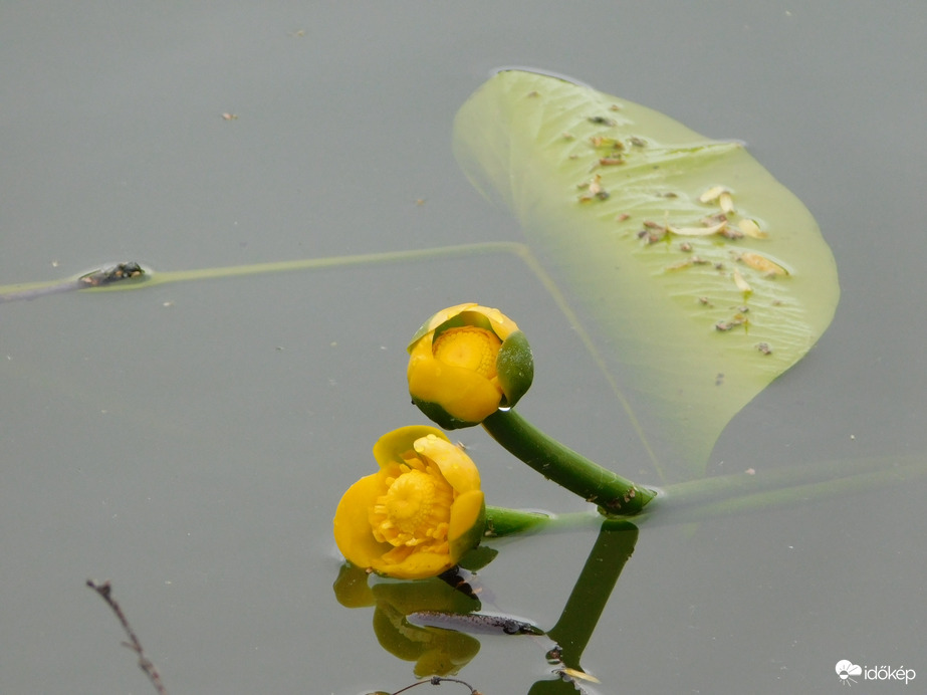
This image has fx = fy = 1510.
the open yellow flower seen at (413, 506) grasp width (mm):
44
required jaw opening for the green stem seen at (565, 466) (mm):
11
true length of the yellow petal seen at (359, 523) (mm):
26
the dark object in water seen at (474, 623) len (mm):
42
